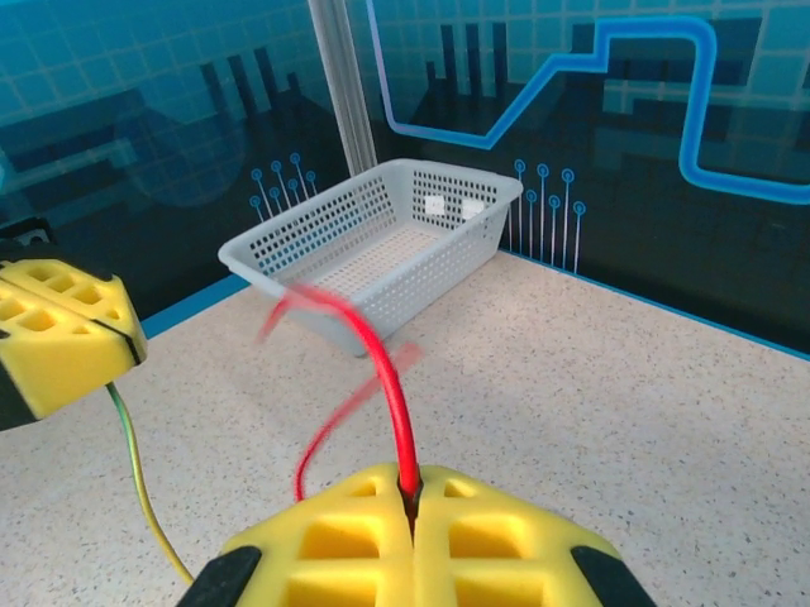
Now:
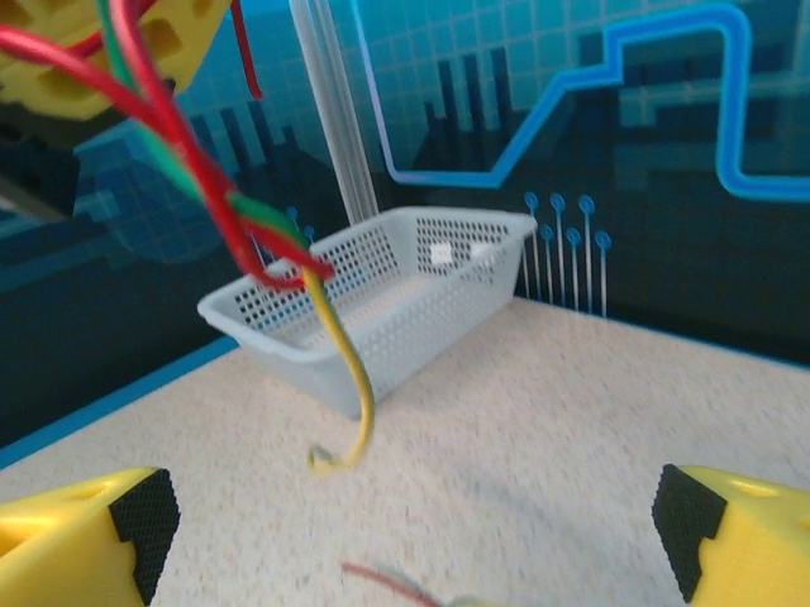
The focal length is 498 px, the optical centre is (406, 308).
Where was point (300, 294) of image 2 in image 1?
[307, 241]
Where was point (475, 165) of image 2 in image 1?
[470, 126]
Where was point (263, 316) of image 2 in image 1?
[275, 261]
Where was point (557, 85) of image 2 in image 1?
[551, 65]
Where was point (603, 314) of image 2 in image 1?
[574, 271]
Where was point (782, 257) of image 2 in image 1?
[722, 239]
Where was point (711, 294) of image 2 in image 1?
[665, 263]
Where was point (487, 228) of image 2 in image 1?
[479, 187]
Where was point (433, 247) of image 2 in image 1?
[427, 198]
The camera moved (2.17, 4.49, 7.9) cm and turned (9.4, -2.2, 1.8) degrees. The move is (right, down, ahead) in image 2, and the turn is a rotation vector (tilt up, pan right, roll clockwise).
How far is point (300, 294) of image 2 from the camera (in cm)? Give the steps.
In image 1: (307, 241)
Lens distortion: small
With the camera's turn undone = (307, 241) rotated by (-9.4, 2.2, -1.8) degrees = (327, 326)
Shift in y = 326 − 294 = 32 px
Pixels from centre = 326 − 308 = 18 px
Depth = (focal length × move down − pixels from centre × move ahead) / shift = (498 × 4.49 − 18 × 7.9) / 32 = (2236.02 − 142.2) / 32 = 2093.82 / 32 = 65.4 cm
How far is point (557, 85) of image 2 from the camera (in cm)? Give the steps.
In image 1: (551, 65)
Lens distortion: small
With the camera's turn undone = (551, 65) rotated by (-9.4, 2.2, -1.8) degrees = (556, 153)
Shift in y = 153 − 85 = 68 px
Pixels from centre = 153 − 308 = -155 px
Depth = (focal length × move down − pixels from centre × move ahead) / shift = (498 × 4.49 − (-155) × 7.9) / 68 = (2236.02 − (-1224.5)) / 68 = 3460.52 / 68 = 50.9 cm
